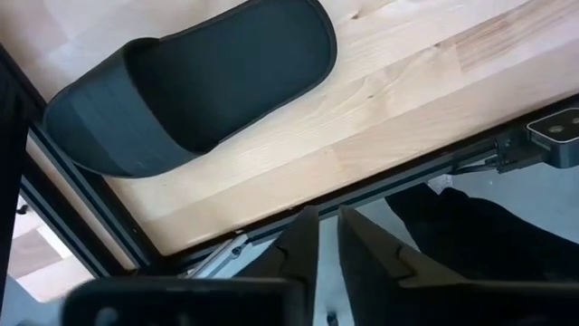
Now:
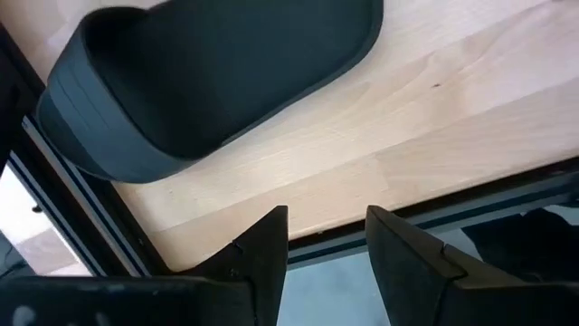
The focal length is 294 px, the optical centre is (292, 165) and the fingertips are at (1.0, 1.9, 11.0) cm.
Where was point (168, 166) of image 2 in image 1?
[182, 159]
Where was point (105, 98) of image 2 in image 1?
[139, 107]
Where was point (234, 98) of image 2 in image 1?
[231, 106]
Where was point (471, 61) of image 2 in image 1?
[391, 81]
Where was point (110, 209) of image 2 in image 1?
[109, 204]
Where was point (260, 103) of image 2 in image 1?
[251, 111]
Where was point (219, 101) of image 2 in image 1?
[219, 109]
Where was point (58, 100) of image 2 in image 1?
[82, 108]
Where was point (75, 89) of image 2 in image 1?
[107, 100]
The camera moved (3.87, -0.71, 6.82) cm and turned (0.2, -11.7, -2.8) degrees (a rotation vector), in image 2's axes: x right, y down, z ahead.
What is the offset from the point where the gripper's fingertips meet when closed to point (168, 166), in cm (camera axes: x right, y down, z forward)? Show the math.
Match in image 1: (182, 159)
Lens distortion: small
Without the rotation = (182, 159) rotated by (-0.2, 11.7, 2.8) degrees = (247, 157)
Shift in x = 247 - 168 = 79 px
Pixels from centre = 247 - 292 = -45 px
Depth = (focal length × move right - pixels from centre × move ahead) / shift = (294 × 3.87 - (-45) × 6.82) / 79 = (1137.78 - (-306.9)) / 79 = 1444.68 / 79 = 18.3 cm
Right of the camera = (x - centre x) × depth / focal length = (168 - 292) × 18.3 / 294 = -7.7 cm
Down from the camera = (y - centre y) × depth / focal length = (166 - 165) × 18.3 / 294 = 0.1 cm
Offset = (right, down, depth) - fingertips = (-7.7, 0.1, 18.3) - (1.0, 1.9, 11.0) = (-8.7, -1.8, 7.3) cm
Between the fingers? no
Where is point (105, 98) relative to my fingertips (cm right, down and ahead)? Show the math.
Match in image 1: (139, 107)
Lens distortion: small
Without the rotation = (139, 107) rotated by (-0.2, 11.7, 2.8) degrees = (212, 107)
Shift in x = 212 - 105 = 107 px
Pixels from centre = 212 - 292 = -80 px
Depth = (focal length × move right - pixels from centre × move ahead) / shift = (294 × 3.87 - (-80) × 6.82) / 107 = (1137.78 - (-545.6)) / 107 = 1683.38 / 107 = 15.7 cm
Right of the camera ≈ -10.1 cm
Down from the camera ≈ -3.7 cm
Offset = (right, down, depth) - fingertips = (-10.1, -3.7, 15.7) - (1.0, 1.9, 11.0) = (-11.1, -5.6, 4.7) cm
Between the fingers? no
